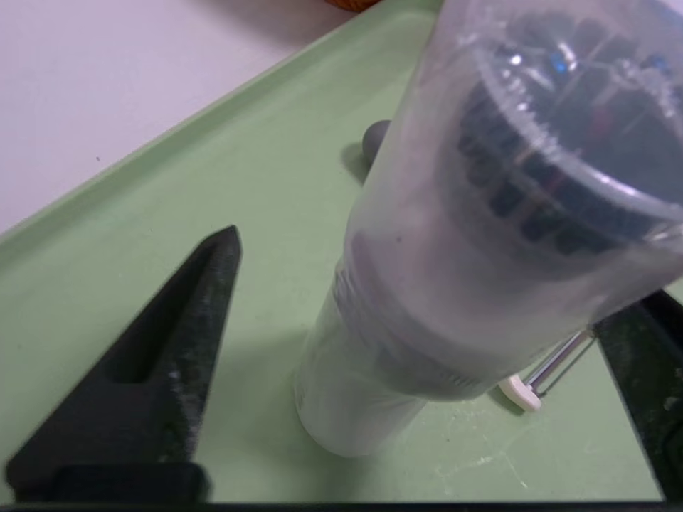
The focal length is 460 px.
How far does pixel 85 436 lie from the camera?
0.221 feet

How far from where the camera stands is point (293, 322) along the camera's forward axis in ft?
0.61

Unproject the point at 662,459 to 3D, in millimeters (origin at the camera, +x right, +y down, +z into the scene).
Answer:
(60, 38, 81)

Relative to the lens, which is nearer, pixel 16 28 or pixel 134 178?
pixel 134 178

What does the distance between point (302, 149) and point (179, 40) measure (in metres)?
0.10

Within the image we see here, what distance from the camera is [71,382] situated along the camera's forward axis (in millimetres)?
163

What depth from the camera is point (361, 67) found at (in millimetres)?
267

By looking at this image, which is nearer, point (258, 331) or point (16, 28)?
point (258, 331)

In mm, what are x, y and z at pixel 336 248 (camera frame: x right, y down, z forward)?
(-2, -3, 205)

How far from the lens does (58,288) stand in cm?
17.7

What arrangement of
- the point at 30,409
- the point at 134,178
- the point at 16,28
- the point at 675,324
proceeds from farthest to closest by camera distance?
the point at 16,28
the point at 134,178
the point at 30,409
the point at 675,324

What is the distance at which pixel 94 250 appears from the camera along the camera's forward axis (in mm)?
187

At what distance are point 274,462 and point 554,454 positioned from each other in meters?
0.11

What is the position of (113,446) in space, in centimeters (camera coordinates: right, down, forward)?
(-3.2, 2.7, 6.6)

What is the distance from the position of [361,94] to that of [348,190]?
6.8 cm

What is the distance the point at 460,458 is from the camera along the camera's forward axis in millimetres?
170

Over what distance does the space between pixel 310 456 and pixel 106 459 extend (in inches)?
4.31

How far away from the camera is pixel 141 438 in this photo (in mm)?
68

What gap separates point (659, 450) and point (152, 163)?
0.20 meters

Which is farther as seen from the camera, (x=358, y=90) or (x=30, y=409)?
(x=358, y=90)

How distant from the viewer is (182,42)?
0.835 feet

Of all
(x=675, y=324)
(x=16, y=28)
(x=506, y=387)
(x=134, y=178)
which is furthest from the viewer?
(x=16, y=28)

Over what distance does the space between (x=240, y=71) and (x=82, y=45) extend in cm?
7.9
